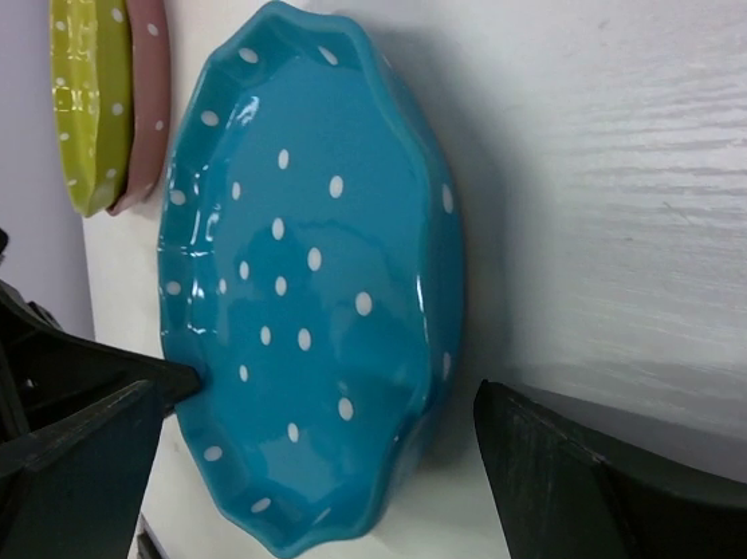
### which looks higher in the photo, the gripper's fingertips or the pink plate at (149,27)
The pink plate at (149,27) is higher in the photo.

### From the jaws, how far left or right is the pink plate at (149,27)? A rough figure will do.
I'd say 10 cm left.

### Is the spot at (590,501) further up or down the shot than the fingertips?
In the shot, the spot at (590,501) appears further down.

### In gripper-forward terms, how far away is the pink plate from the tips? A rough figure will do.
24 cm from the fingertips.

